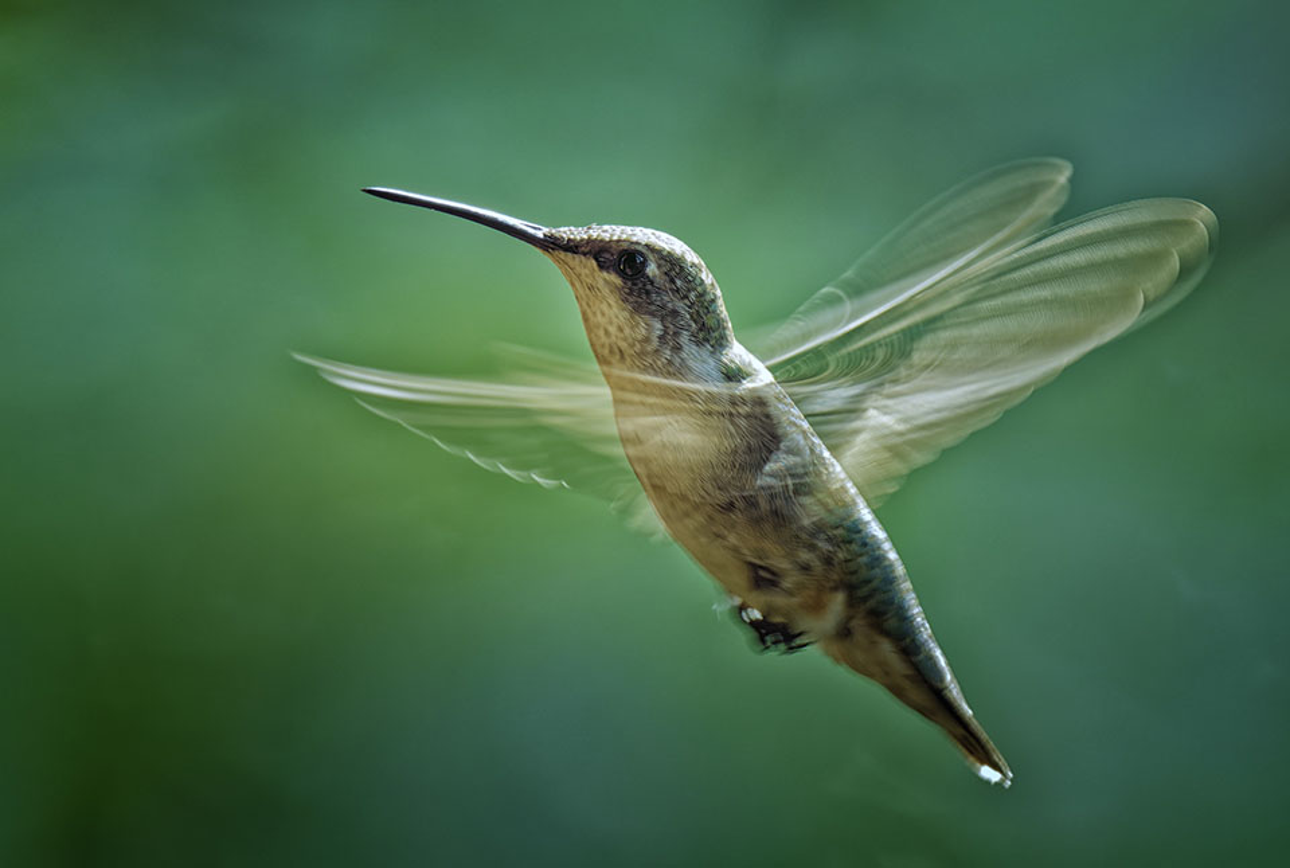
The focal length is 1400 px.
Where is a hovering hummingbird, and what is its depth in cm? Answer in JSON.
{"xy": [809, 401], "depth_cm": 13.9}
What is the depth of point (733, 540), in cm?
13.3
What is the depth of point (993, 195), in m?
0.13
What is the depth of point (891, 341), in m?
0.13
